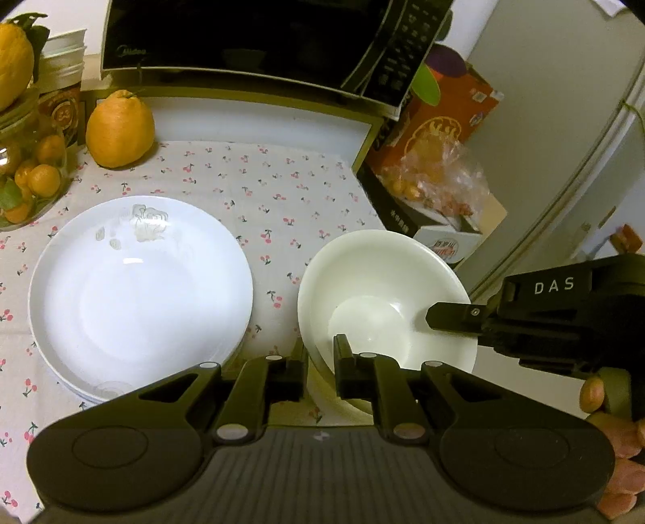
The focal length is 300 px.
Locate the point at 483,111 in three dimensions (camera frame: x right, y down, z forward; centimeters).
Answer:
(38.3, -38.2, 55.2)

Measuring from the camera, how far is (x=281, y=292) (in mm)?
268

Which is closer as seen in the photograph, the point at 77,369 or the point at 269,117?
the point at 77,369

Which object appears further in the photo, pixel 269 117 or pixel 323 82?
pixel 269 117

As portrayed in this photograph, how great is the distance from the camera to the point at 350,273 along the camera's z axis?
0.193 metres

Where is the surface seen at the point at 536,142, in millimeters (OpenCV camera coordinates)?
(499, -303, 510)

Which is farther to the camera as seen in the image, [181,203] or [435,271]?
[181,203]

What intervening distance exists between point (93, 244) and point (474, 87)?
688 mm

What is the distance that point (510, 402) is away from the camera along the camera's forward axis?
0.063m

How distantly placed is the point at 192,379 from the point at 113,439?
0.037 m

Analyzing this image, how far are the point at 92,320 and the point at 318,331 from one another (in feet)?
0.538

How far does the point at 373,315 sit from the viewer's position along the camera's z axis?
0.199 metres

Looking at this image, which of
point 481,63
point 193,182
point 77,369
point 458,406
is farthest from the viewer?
point 481,63

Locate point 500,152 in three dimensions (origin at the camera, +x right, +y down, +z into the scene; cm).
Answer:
(44.7, -30.1, 60.0)

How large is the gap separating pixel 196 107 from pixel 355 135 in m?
0.272

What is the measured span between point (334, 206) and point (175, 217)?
0.690ft

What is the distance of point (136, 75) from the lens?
30.2cm

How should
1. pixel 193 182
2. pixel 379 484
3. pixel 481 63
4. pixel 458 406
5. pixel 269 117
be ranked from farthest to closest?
pixel 481 63 → pixel 269 117 → pixel 193 182 → pixel 458 406 → pixel 379 484

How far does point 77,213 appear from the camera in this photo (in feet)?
0.750

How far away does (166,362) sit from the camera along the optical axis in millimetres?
181

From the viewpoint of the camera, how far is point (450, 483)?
41 mm

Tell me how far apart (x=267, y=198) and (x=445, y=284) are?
0.779ft

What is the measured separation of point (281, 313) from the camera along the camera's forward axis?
25.3 cm
